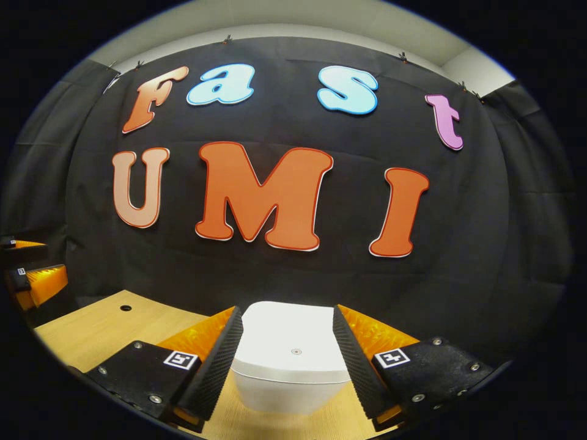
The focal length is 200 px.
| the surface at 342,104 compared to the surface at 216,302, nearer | the surface at 342,104 |
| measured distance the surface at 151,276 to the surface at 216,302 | 11 inches |
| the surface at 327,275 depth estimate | 21 inches |
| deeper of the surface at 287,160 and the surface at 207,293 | the surface at 207,293 |
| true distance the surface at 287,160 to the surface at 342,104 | 10 inches |
